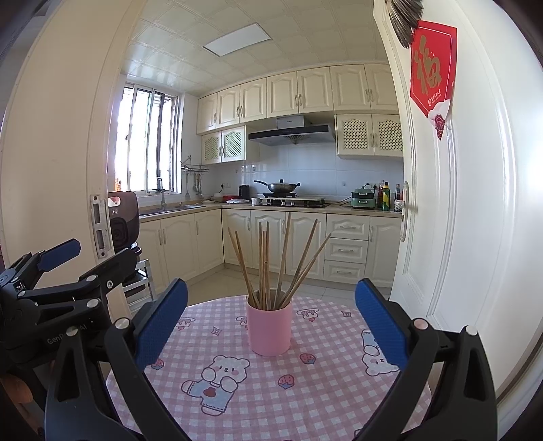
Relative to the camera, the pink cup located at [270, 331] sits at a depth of 12.4 in.
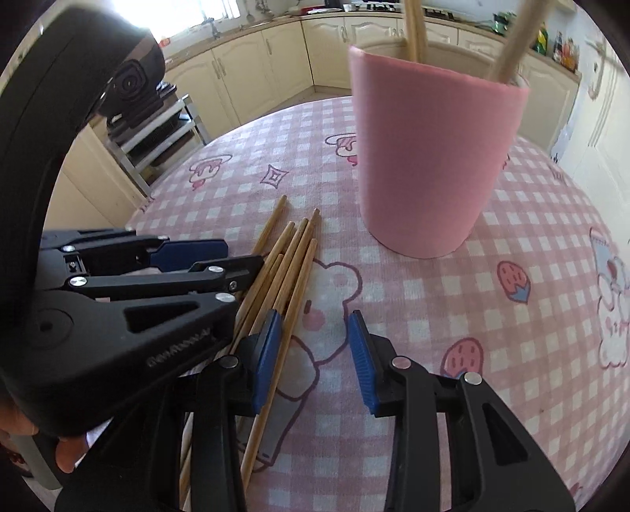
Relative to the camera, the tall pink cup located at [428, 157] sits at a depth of 3.1 in.
